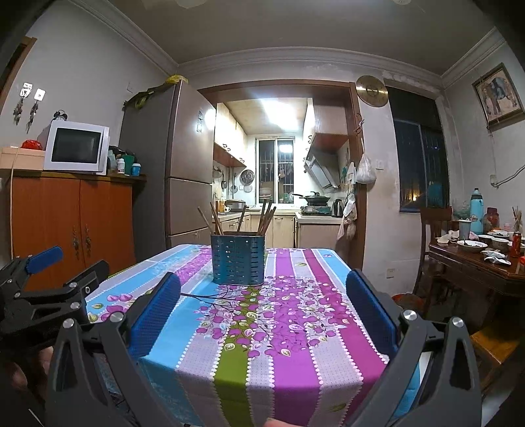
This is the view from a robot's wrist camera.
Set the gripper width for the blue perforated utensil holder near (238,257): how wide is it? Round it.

About 14 centimeters.

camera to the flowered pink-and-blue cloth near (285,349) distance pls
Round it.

About 27 centimeters.

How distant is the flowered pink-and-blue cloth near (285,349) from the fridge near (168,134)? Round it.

About 128 centimeters.

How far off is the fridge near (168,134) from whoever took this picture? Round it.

About 110 centimeters.

